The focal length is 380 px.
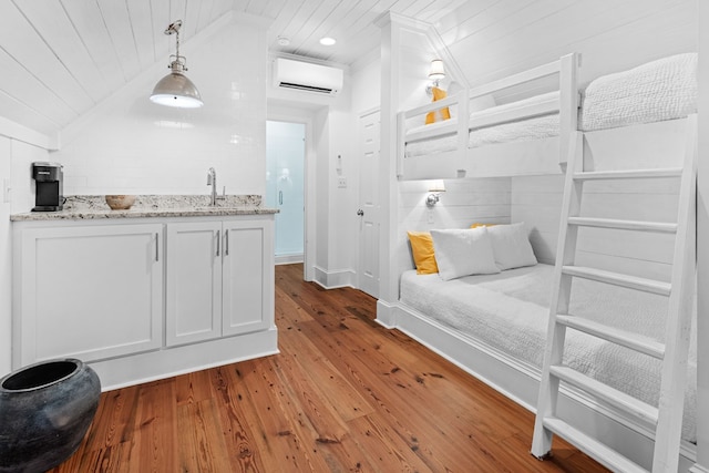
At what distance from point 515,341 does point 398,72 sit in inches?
89.6

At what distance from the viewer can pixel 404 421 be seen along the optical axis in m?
1.89

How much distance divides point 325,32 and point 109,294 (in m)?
2.91

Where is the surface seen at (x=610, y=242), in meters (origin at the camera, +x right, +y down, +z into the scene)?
(2.09, 0.05, 3.07)

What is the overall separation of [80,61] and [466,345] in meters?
2.69

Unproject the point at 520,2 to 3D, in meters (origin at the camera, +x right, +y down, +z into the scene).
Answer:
(1.15, -1.63, 2.62)

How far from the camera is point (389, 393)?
2150 mm

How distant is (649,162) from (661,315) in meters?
0.88

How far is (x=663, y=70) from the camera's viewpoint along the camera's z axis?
58.6 inches

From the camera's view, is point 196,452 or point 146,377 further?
point 146,377

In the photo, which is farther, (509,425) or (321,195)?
(321,195)

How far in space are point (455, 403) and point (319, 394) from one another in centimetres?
76

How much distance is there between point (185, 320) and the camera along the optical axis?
2377 mm

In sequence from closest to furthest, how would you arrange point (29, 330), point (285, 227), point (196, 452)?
point (196, 452), point (29, 330), point (285, 227)

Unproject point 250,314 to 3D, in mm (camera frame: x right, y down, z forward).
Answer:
(-712, 533, 2582)

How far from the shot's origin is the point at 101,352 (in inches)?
84.4

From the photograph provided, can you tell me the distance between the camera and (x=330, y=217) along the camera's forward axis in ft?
15.0

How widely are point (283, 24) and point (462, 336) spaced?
10.0 feet

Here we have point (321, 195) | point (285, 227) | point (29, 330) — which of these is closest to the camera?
point (29, 330)

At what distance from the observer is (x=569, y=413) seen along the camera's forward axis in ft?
5.81

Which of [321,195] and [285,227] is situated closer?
[321,195]

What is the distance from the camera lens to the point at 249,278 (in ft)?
8.41

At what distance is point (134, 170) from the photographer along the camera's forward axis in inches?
110
